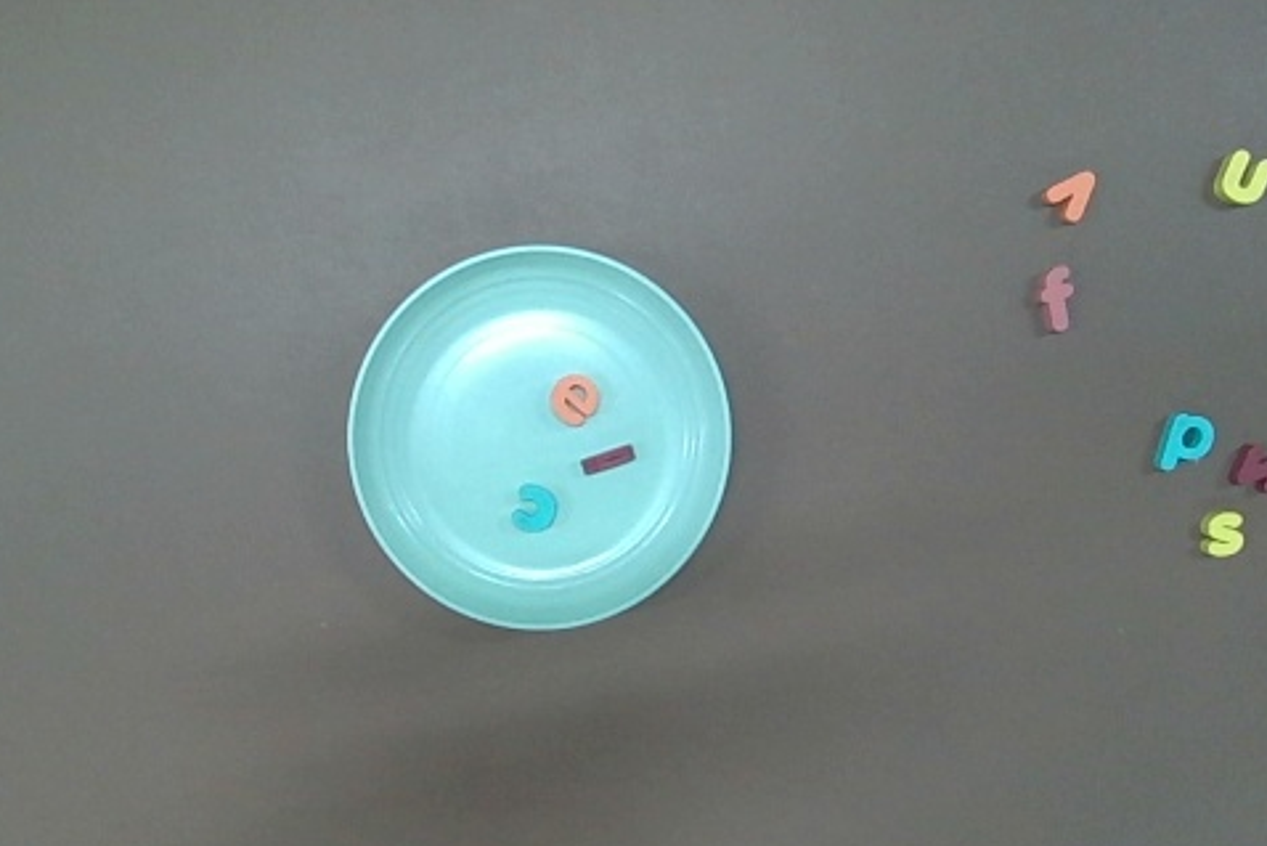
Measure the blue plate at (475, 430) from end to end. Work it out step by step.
True size ≈ 19.7 cm
Edge pixels: (404, 302), (672, 571)
Size in the image = √((672 - 404)² + (571 - 302)²) = 380 px
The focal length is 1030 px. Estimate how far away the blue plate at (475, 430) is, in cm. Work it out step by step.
Depth = focal length · true size / size in the image = 1030 · 19.7 / 380 = 53.4 cm
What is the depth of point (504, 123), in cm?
52.6
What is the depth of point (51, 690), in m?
0.578
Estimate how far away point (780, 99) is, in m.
0.524
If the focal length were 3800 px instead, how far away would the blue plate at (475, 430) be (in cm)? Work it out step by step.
Depth = focal length · true size / size in the image = 3800 · 19.7 / 380 = 197.0 cm
